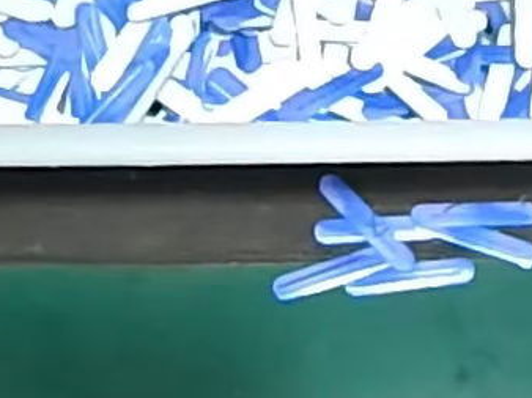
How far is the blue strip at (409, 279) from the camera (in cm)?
39.0
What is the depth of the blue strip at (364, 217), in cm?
39.8
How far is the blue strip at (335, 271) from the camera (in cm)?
38.9
